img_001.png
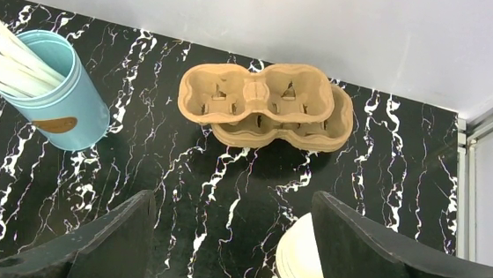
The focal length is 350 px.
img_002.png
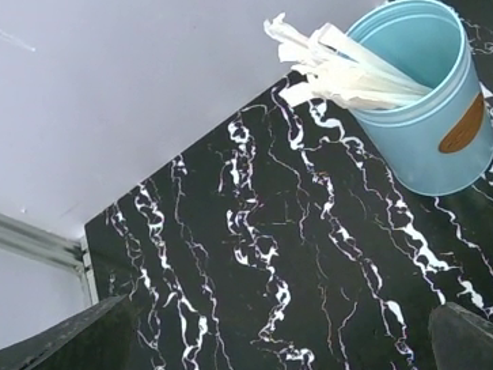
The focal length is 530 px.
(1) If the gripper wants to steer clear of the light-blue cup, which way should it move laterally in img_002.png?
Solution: left
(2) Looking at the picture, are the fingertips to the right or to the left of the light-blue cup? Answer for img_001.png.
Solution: right
